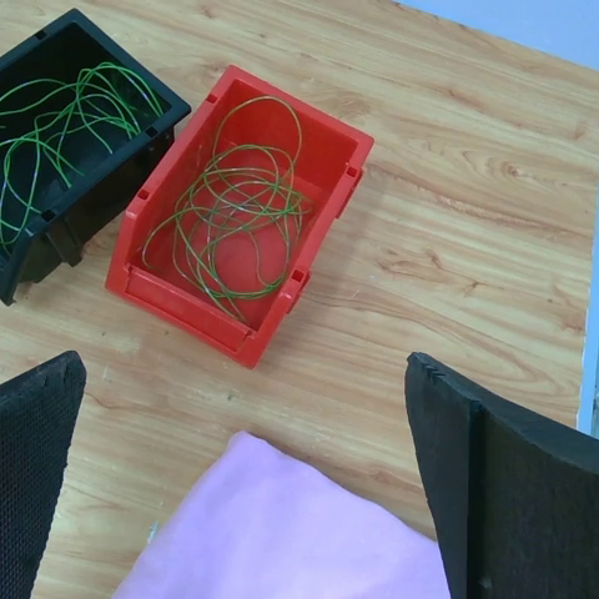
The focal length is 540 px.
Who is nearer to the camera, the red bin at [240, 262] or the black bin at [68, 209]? black bin
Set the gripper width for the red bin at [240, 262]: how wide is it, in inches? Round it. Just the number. 5
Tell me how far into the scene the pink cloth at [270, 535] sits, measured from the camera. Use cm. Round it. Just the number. 33
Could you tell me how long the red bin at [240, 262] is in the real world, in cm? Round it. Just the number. 18
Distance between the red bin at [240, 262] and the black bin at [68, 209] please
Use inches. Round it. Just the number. 5
